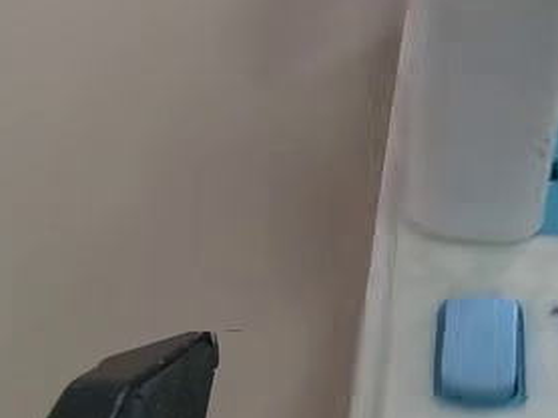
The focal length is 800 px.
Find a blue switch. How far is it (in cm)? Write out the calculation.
Location: (478, 348)
Opposite edges: (434, 351), (522, 351)
Apparent size = 522 − 434 = 88 px
Physical size ≈ 1.2 cm
Depth = focal length × physical size ÷ apparent size = 800 × 1.2 ÷ 88 = 10.9 cm
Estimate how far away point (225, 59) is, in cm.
21.7
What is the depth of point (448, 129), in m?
0.111
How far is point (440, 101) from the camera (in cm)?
10.8
